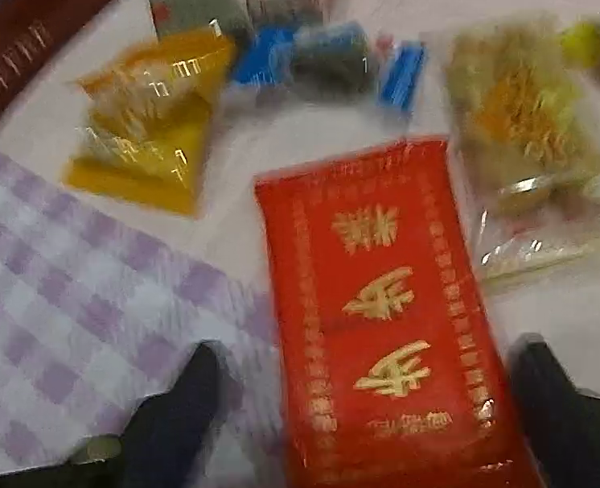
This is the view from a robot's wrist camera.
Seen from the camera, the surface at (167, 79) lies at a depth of 15.3 cm.
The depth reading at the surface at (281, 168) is 16.4 cm.
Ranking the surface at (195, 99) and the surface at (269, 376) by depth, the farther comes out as the surface at (195, 99).
